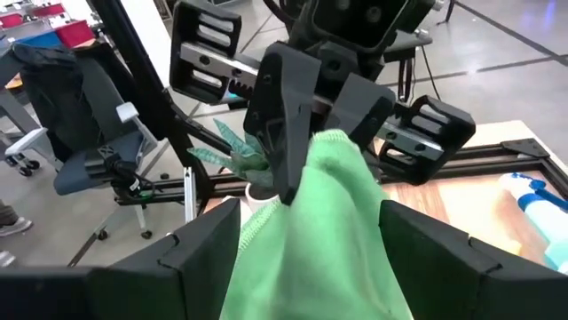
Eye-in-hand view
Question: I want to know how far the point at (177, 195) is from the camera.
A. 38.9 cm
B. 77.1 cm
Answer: B

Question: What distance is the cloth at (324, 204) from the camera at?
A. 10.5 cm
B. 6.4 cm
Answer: A

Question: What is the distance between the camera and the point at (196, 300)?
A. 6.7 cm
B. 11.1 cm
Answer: A

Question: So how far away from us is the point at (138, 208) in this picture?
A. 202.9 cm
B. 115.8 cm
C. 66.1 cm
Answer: A

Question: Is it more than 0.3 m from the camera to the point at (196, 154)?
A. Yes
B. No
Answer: A

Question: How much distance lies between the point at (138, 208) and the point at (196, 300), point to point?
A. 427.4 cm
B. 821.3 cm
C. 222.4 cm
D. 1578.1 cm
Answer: C

